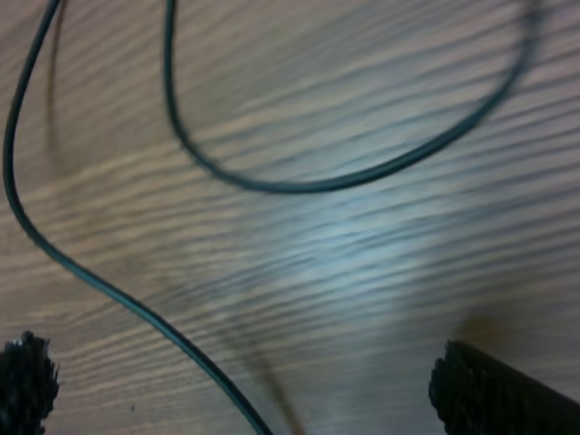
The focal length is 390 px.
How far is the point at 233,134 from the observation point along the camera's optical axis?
0.18 meters

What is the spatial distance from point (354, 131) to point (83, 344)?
16.9 cm

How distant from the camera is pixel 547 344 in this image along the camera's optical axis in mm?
141

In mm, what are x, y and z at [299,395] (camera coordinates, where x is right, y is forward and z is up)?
(3, 161, -73)

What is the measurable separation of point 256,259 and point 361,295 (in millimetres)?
47

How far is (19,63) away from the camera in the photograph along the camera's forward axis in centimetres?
22.7

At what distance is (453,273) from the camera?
151 mm

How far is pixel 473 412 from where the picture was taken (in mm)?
87

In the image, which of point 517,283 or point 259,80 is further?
point 259,80

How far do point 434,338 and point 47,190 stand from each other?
209 mm

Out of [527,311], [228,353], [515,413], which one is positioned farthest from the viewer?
[228,353]

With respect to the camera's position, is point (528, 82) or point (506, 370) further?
point (528, 82)

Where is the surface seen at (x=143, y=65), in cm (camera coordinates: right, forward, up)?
(-7.8, 20.0, 8.0)

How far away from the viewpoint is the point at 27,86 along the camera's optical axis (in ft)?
0.66

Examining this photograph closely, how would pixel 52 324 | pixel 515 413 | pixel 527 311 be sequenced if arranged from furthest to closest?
pixel 52 324, pixel 527 311, pixel 515 413

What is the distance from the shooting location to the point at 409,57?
163 mm

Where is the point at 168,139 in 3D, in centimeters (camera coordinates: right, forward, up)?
(-6.1, 19.1, 3.9)

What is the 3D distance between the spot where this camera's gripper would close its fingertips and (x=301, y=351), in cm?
7.3

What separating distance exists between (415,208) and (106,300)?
0.500 ft

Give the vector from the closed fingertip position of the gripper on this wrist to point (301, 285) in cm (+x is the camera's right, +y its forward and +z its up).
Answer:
(1.4, 7.1, 0.6)

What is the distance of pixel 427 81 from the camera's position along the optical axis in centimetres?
16.0

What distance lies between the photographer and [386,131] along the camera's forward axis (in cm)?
16.3

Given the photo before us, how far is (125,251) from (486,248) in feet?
0.53

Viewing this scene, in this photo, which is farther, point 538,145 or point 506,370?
point 538,145

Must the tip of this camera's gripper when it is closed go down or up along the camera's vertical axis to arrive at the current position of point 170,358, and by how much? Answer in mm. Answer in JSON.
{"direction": "down", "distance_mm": 31}

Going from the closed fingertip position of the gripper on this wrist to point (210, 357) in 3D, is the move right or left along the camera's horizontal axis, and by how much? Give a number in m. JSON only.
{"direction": "left", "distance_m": 0.026}
